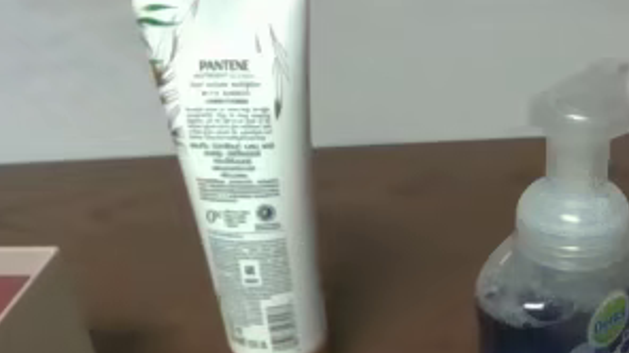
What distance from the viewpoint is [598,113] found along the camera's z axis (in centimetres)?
22.2

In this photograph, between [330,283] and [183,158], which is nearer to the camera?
[183,158]

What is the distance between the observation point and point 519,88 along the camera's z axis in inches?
23.11

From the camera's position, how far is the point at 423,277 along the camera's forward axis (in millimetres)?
432

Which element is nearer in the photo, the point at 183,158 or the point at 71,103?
the point at 183,158

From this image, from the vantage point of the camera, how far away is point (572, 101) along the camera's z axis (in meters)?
0.228

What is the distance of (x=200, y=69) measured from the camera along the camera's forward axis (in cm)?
28.4

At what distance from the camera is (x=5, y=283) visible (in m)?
0.334

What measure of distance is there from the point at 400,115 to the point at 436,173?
0.073 m

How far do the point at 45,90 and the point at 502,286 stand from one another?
50.2 cm

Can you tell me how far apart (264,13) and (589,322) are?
0.167m

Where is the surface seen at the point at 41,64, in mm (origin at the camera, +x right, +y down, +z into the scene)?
(-228, -93, 626)

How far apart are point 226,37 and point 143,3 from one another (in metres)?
0.036

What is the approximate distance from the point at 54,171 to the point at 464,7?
38.5 centimetres

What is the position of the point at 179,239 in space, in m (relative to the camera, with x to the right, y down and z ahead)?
(-0.095, 0.046, 0.509)

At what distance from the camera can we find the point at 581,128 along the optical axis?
222 mm

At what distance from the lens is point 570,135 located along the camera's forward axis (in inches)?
8.86

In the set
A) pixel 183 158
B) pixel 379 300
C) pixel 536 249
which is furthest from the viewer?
pixel 379 300

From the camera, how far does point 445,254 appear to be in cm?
45.2

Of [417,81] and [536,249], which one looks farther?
[417,81]

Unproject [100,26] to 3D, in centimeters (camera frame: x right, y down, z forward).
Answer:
(-17.3, -12.2, 60.4)

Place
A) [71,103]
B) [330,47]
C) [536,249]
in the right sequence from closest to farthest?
[536,249]
[330,47]
[71,103]

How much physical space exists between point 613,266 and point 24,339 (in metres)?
0.236
